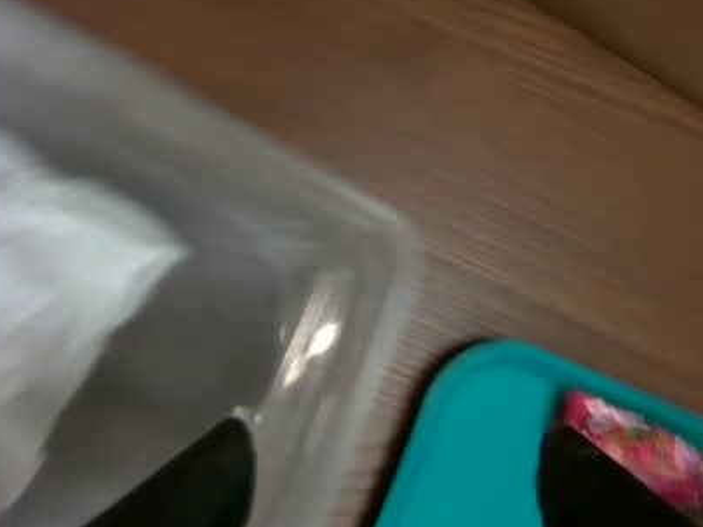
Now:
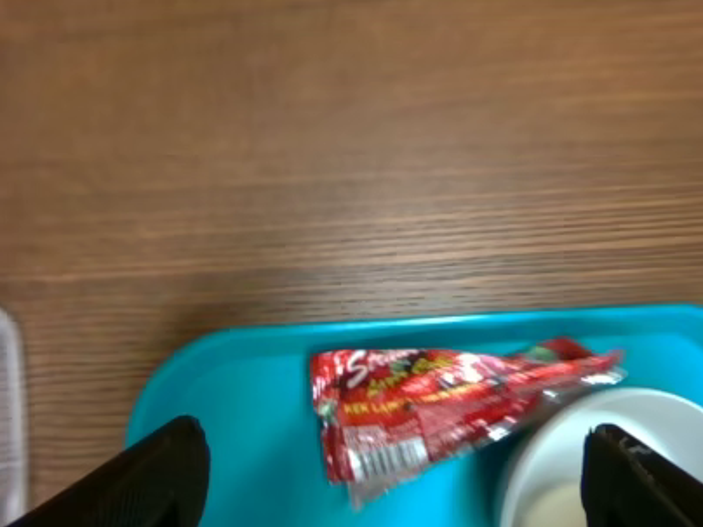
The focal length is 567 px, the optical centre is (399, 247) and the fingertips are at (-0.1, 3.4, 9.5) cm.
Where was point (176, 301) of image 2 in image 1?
[481, 299]
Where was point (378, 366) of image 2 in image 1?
[619, 426]
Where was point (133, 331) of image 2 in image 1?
[442, 307]
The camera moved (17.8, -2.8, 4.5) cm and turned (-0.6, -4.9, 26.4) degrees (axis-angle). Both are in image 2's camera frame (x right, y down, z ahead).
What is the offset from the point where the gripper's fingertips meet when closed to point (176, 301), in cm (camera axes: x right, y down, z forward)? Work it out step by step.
Match in image 1: (481, 299)
Lens distortion: small
Without the rotation = (481, 299) rotated by (0.6, 4.9, -26.4) degrees = (543, 240)
Parallax in x = 543 - 176 = 367 px
Pixels from centre = 543 - 399 = 144 px
Depth = (focal length * move right - pixels from centre * move ahead) / parallax = (567 * 17.8 - 144 * 4.5) / 367 = (10092.6 - 648) / 367 = 9444.6 / 367 = 25.7 cm
Right of the camera = (x - centre x) * depth / focal length = (176 - 399) * 25.7 / 567 = -10.1 cm
Down from the camera = (y - centre y) * depth / focal length = (301 - 247) * 25.7 / 567 = 2.4 cm
Offset = (right, down, depth) - fingertips = (-10.1, 2.4, 25.7) - (-0.1, 3.4, 9.5) = (-10.0, -1.0, 16.2) cm
Between the fingers? no
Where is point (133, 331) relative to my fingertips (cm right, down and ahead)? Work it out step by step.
Match in image 1: (442, 307)
Lens distortion: small
Without the rotation = (442, 307) rotated by (0.6, 4.9, -26.4) degrees = (511, 265)
Parallax in x = 511 - 133 = 378 px
Pixels from centre = 511 - 399 = 112 px
Depth = (focal length * move right - pixels from centre * move ahead) / parallax = (567 * 17.8 - 112 * 4.5) / 378 = (10092.6 - 504) / 378 = 9588.6 / 378 = 25.4 cm
Right of the camera = (x - centre x) * depth / focal length = (133 - 399) * 25.4 / 567 = -11.9 cm
Down from the camera = (y - centre y) * depth / focal length = (331 - 247) * 25.4 / 567 = 3.8 cm
Offset = (right, down, depth) - fingertips = (-11.9, 3.8, 25.4) - (-0.1, 3.4, 9.5) = (-11.8, 0.4, 15.9) cm
Between the fingers? no
